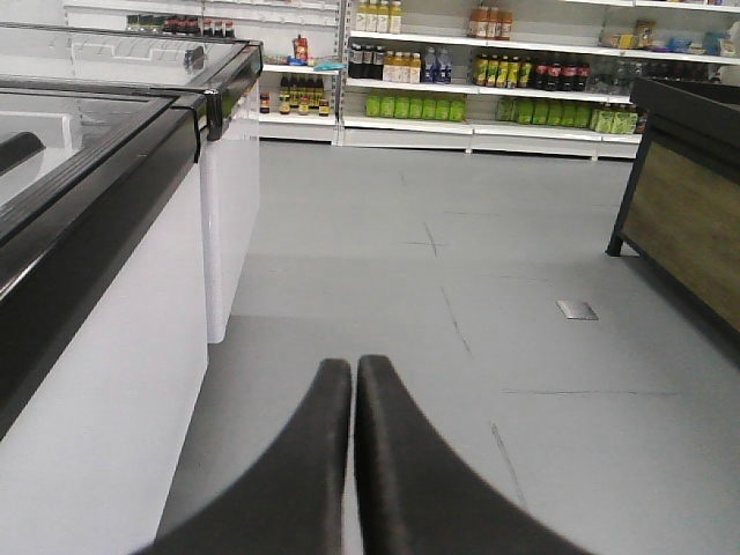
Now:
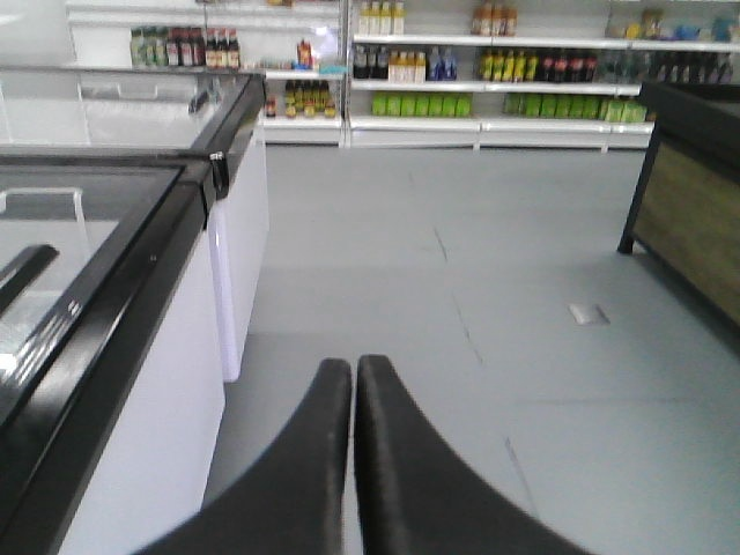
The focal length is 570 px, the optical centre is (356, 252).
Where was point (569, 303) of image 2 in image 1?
[557, 299]
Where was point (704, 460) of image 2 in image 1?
[692, 449]
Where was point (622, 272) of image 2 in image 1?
[610, 272]
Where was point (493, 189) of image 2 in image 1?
[483, 189]
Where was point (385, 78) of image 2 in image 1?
[380, 77]
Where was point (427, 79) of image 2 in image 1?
[421, 80]
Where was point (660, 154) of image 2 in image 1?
[651, 152]
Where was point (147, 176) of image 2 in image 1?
[138, 101]
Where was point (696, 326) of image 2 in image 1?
[684, 324]
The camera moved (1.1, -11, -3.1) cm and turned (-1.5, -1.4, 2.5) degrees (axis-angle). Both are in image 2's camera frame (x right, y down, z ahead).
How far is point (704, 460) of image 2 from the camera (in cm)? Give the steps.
Same point in image 1: (692, 449)
Lens distortion: small
With the camera's turn undone = (692, 449) rotated by (1.5, 1.4, -2.5) degrees = (716, 420)
Parallax in y = 420 − 460 = -40 px
Pixels from centre = 420 − 252 = 168 px
Depth = (focal length × move down − pixels from centre × move ahead) / parallax = (570 × (-11) − 168 × (-3.1)) / (-40) = (-6270 − (-520.8)) / (-40) = -5749.2 / (-40) = 143.7 cm
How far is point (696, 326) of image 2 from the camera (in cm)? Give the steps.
Same point in image 1: (684, 324)
Lens distortion: small
With the camera's turn undone = (684, 324) rotated by (1.5, 1.4, -2.5) degrees = (704, 295)
Parallax in y = 295 − 326 = -31 px
Pixels from centre = 295 − 252 = 43 px
Depth = (focal length × move down − pixels from centre × move ahead) / parallax = (570 × (-11) − 43 × (-3.1)) / (-31) = (-6270 − (-133.3)) / (-31) = -6136.7 / (-31) = 198.0 cm
